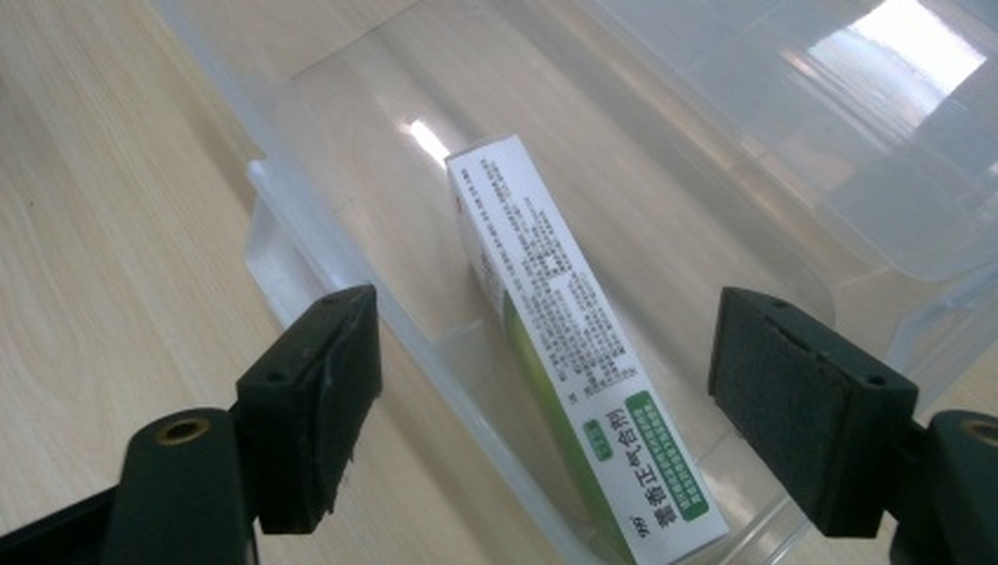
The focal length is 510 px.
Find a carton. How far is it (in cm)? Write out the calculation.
Pixel: (554, 307)
Endpoints: (529, 380), (623, 329)
Apparent span = sqrt((623 - 529)^2 + (380 - 329)^2) = 107 px
Actual span ≈ 3.4 cm
Depth = focal length * actual span / apparent span = 510 * 3.4 / 107 = 16.2 cm
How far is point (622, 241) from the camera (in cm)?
26.9
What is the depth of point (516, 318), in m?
0.162
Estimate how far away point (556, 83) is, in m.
0.302
